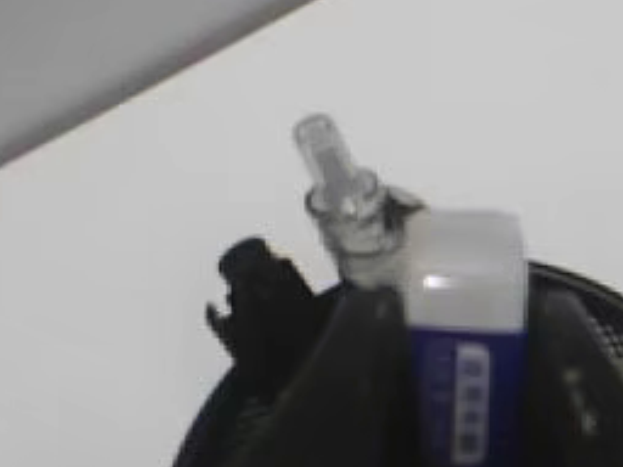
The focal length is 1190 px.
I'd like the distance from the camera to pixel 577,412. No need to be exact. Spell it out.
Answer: Nine centimetres
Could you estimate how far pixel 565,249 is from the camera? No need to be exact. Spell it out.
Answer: Twenty-nine centimetres
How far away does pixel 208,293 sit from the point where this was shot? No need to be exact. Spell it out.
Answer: Thirty centimetres
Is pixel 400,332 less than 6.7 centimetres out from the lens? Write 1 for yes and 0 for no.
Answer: 0
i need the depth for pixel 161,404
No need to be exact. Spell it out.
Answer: Twenty-nine centimetres
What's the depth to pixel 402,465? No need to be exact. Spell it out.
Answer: Ten centimetres
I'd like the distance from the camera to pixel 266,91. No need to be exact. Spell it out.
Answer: Thirty-three centimetres
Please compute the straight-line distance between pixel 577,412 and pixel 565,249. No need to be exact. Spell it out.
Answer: Twenty centimetres
